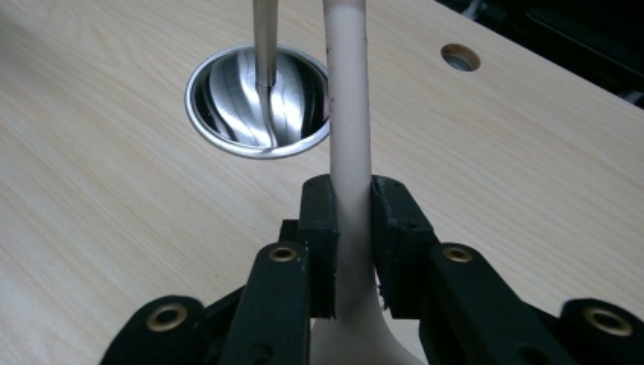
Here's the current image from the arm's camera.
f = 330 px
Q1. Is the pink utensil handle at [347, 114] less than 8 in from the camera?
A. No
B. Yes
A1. B. Yes

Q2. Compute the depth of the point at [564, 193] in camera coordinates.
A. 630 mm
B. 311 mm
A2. B. 311 mm

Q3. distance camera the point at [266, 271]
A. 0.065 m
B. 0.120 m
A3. A. 0.065 m

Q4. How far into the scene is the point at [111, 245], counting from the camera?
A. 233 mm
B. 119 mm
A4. A. 233 mm

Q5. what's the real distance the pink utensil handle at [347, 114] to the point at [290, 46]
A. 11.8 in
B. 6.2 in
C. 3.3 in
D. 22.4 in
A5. A. 11.8 in

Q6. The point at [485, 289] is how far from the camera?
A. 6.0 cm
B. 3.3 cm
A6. A. 6.0 cm

